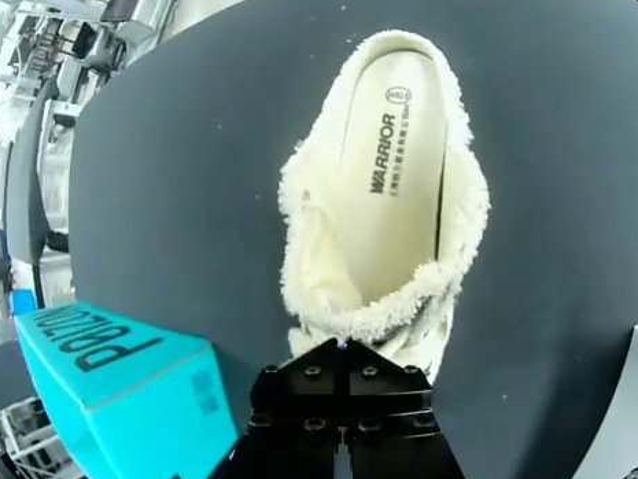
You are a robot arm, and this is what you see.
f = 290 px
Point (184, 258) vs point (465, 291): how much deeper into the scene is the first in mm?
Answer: 91
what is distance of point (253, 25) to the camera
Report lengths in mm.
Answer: 232
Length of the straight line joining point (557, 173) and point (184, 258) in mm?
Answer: 336
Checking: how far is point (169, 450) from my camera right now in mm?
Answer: 177
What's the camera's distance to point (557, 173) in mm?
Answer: 150
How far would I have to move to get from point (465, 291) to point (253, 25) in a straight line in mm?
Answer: 312
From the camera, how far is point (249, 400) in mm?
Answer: 259
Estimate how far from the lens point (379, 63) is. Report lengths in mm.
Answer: 151
